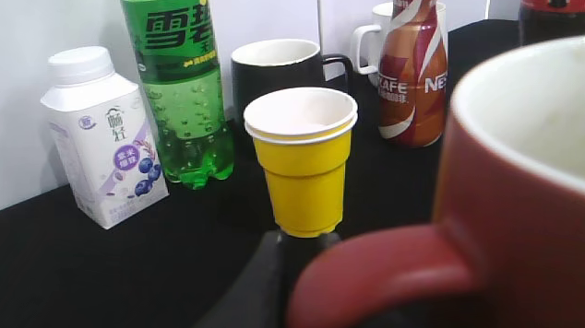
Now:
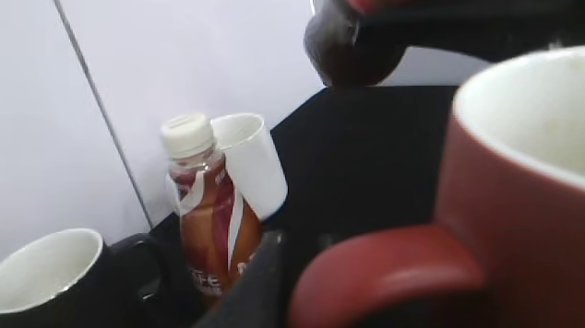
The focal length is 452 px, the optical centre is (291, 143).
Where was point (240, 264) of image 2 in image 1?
[427, 79]
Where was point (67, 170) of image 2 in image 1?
[283, 7]
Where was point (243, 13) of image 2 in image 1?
out of view
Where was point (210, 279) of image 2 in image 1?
[400, 87]
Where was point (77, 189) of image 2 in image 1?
[284, 25]
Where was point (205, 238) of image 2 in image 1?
[407, 50]
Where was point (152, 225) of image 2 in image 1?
hidden
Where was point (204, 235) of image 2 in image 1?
[407, 48]
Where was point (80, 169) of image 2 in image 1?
[291, 9]
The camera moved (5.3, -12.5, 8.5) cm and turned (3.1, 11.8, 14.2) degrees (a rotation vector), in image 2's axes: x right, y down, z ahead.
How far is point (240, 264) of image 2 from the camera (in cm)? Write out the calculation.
Match in image 1: (427, 79)
Lens distortion: small
Corrected for the turn = (427, 79) rotated by (-3.1, -11.8, -14.2) degrees = (315, 87)
Disparity in y = 87 - 264 = -177 px
Pixels from centre = 87 - 143 = -56 px
Depth = (focal length · move down - pixels from centre · move ahead) / disparity = (452 · (-12.5) - (-56) · 8.5) / (-177) = (-5650 - (-476)) / (-177) = -5174 / (-177) = 29.2 cm
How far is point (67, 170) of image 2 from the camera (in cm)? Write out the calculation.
Match in image 1: (283, 7)
Lens distortion: small
Corrected for the turn = (283, 7) rotated by (-3.1, -11.8, -14.2) degrees = (159, 47)
Disparity in y = 47 - 170 = -123 px
Pixels from centre = 47 - 143 = -96 px
Depth = (focal length · move down - pixels from centre · move ahead) / disparity = (452 · (-12.5) - (-96) · 8.5) / (-123) = (-5650 - (-816)) / (-123) = -4834 / (-123) = 39.3 cm
